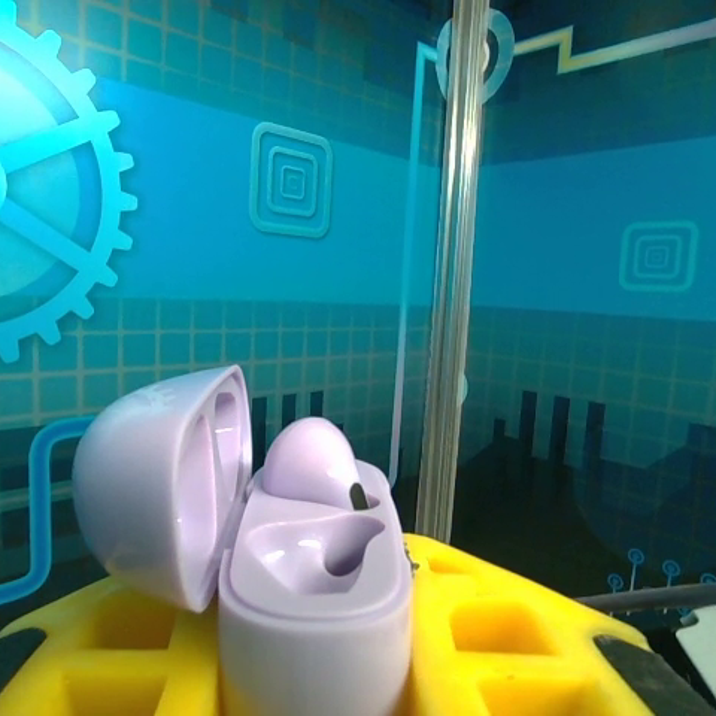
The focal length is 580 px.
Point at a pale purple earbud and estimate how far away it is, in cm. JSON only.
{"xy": [311, 461], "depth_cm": 7.8}
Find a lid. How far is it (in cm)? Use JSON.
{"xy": [164, 458], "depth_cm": 5.8}
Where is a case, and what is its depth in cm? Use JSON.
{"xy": [306, 563], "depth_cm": 6.4}
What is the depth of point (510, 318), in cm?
77.2
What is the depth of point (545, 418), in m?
0.743
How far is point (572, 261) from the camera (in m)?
0.708
